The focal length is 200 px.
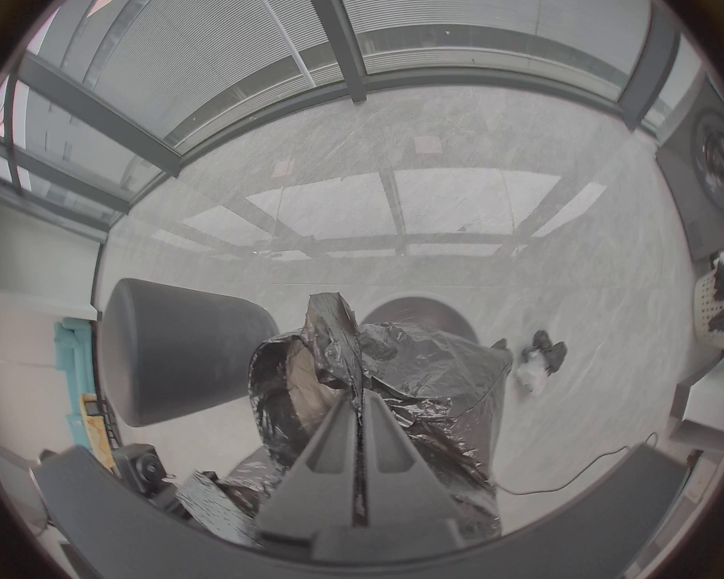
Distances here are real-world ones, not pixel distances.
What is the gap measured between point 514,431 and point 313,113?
147.9cm

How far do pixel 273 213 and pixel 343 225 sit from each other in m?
0.328

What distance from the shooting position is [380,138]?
66.7 centimetres

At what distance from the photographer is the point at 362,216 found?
633 millimetres

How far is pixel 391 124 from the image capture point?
2.187ft

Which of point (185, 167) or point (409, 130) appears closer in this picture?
point (409, 130)

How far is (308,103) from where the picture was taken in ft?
2.681

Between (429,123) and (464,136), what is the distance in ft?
0.478

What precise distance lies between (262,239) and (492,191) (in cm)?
82.7

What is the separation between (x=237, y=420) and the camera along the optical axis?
0.636 metres

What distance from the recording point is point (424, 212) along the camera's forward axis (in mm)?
575

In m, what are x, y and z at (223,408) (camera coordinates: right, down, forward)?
(-0.557, 0.485, 0.658)

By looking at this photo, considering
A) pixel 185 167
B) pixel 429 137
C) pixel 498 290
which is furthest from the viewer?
pixel 185 167

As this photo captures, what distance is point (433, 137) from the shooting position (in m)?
0.605

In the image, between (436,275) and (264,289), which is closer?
(436,275)

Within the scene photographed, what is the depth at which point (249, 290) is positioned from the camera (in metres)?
0.722

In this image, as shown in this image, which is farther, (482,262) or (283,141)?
(283,141)

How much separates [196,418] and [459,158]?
1538mm

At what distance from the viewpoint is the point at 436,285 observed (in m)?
0.534

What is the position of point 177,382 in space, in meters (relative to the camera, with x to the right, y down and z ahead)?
(-0.337, 0.172, 0.272)

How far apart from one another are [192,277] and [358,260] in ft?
2.946

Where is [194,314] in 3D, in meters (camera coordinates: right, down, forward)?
(-0.353, 0.054, 0.353)

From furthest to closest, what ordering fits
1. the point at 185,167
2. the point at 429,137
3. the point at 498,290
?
the point at 185,167 → the point at 429,137 → the point at 498,290
